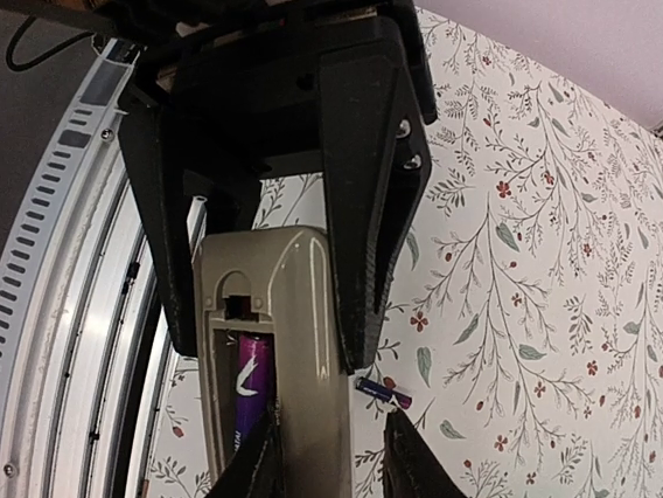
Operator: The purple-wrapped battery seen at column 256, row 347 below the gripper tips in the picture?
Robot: No.
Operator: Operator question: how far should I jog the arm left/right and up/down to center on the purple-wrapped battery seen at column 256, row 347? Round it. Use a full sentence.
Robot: To aim the arm at the purple-wrapped battery seen at column 256, row 347, jog it 2 centimeters left and 1 centimeter up.
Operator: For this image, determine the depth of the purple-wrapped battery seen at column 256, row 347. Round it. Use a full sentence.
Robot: The distance from the camera to the purple-wrapped battery seen at column 256, row 347 is 10 centimeters.
